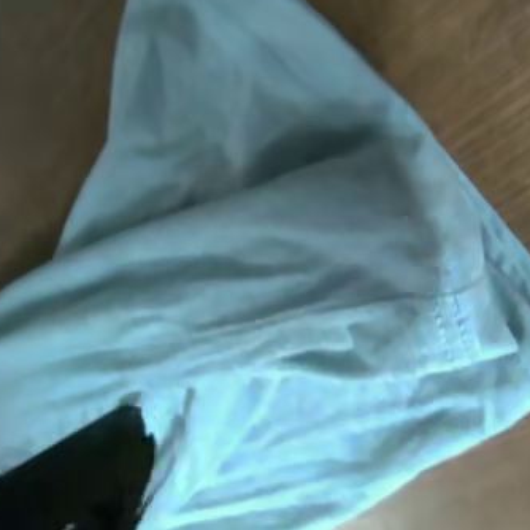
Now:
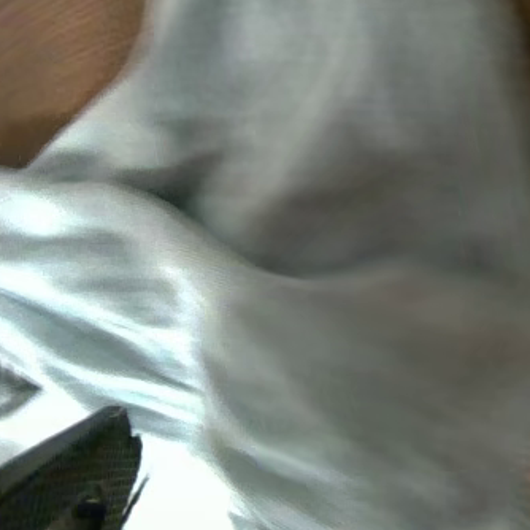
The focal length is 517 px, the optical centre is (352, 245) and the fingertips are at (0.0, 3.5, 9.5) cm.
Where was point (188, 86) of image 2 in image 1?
[151, 125]
